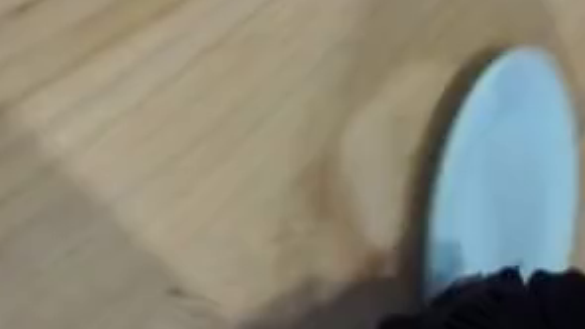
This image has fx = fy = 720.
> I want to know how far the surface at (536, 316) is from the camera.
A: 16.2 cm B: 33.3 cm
A
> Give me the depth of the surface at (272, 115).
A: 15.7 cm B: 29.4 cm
A
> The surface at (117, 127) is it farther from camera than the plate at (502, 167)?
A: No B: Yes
A
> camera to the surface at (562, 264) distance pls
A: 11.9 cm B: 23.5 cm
B
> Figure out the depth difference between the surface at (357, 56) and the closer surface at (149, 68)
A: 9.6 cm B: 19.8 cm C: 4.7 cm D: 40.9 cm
C
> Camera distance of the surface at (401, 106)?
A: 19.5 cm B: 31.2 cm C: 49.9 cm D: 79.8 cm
A
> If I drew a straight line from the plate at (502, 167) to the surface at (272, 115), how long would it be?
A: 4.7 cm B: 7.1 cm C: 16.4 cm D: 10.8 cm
D
